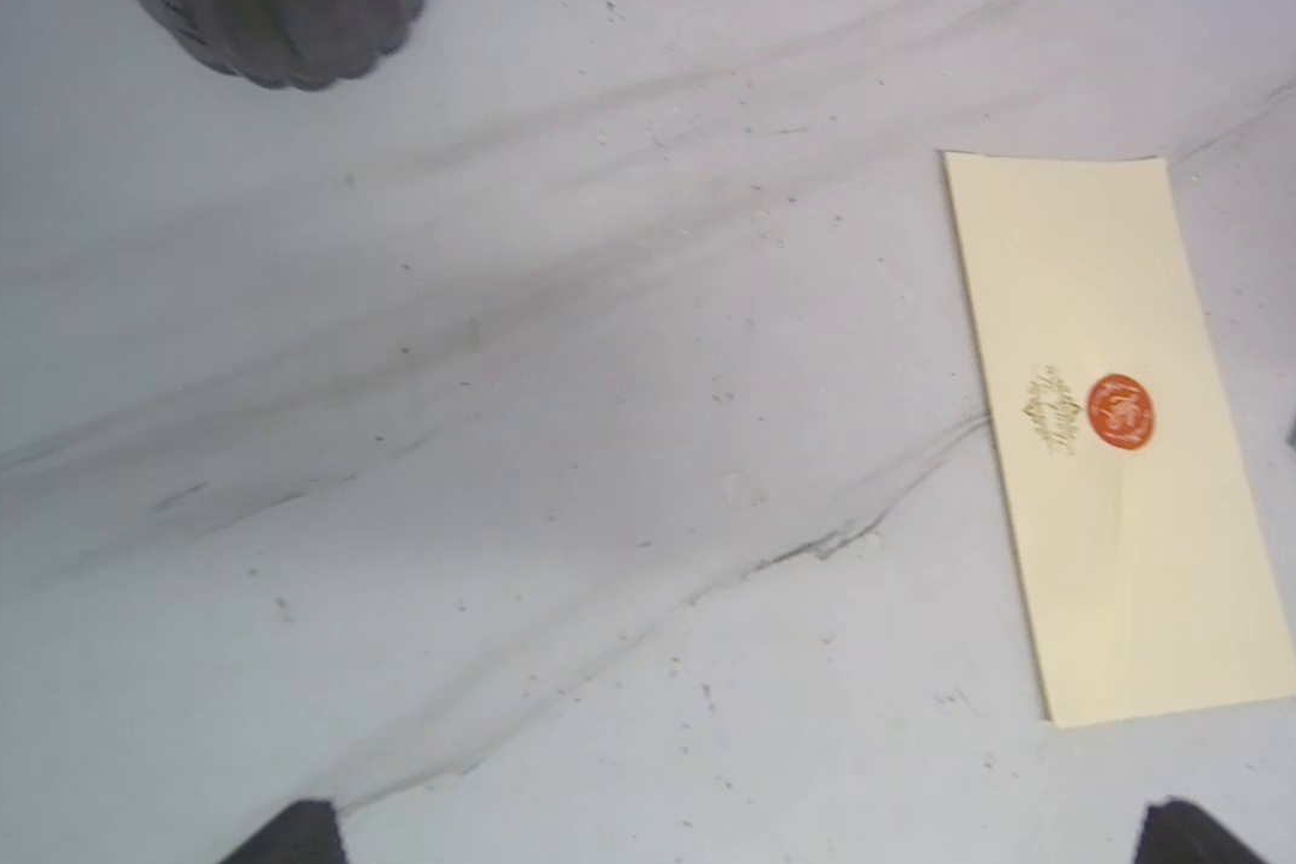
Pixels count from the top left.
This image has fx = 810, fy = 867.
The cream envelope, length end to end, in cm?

21.9

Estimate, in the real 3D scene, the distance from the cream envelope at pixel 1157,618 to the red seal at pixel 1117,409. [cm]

7.9

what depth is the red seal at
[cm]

33.4

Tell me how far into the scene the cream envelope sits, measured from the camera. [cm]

31.0

